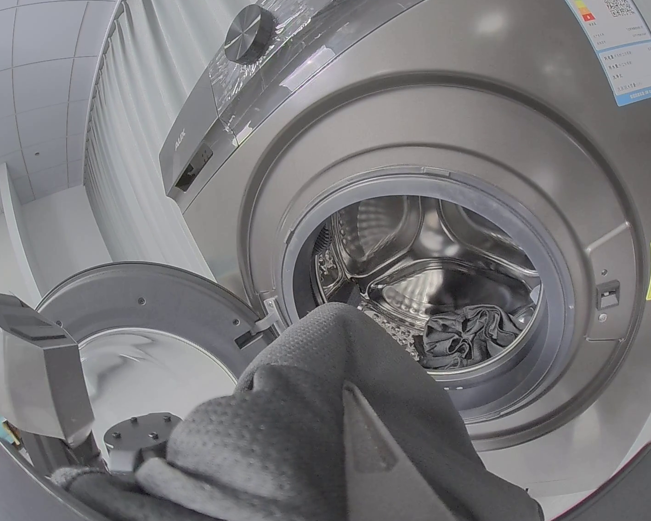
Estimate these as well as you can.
Let me know whether point (x=532, y=176) is farther from the camera than 0.31 m. Return a boolean.
False
Estimate how far from the lens point (x=285, y=312) is. Use m.
0.323 m.
depth of point (x=189, y=59)
Use m.
0.784 m.
I'm trying to tell which is farther from the camera, point (x=470, y=88) or point (x=132, y=397).
Point (x=132, y=397).
Along the viewing direction, how far away is point (x=528, y=149), in m?
0.121 m.
